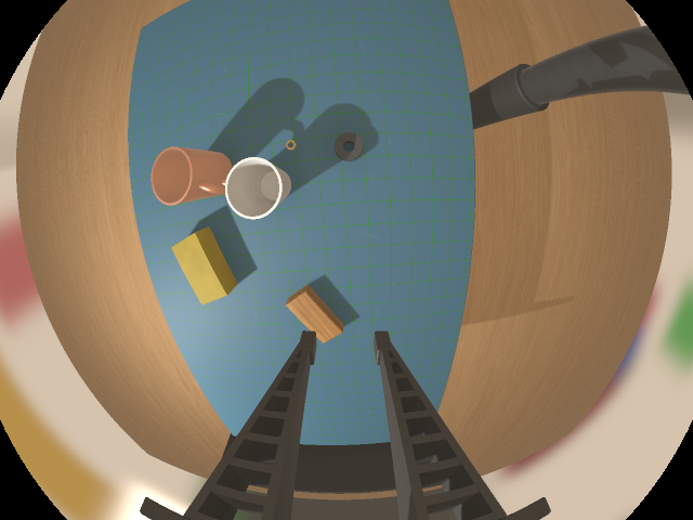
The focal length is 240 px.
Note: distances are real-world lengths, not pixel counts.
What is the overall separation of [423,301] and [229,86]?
47.2 centimetres

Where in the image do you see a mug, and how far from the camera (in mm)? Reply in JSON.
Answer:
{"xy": [178, 174], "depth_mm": 260}

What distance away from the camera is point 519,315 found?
121.7cm

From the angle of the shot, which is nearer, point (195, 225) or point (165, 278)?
point (195, 225)

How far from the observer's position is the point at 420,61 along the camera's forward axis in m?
0.25

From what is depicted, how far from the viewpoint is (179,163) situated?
0.25 m

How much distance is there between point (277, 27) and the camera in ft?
0.76

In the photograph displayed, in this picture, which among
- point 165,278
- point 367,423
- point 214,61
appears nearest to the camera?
point 214,61

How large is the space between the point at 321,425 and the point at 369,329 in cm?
33.7

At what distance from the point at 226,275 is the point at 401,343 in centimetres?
32.6

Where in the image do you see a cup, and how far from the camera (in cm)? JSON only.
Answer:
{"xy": [256, 187], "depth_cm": 30.2}

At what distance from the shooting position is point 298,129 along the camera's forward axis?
0.960ft

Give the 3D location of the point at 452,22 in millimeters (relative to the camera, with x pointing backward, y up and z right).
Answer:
(-220, 390, 173)

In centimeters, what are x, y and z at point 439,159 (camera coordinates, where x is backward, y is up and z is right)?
(-30.6, 14.5, 13.4)

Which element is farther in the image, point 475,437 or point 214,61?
point 475,437

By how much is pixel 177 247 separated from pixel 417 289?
15.41 inches

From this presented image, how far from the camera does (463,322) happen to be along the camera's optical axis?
121.5 centimetres

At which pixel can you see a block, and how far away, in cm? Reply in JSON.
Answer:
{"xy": [315, 314], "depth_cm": 35.8}

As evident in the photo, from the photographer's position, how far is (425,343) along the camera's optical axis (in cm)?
41.3

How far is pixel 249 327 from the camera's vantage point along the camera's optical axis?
40.0 centimetres

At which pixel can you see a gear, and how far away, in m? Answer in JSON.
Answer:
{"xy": [349, 140], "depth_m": 0.282}
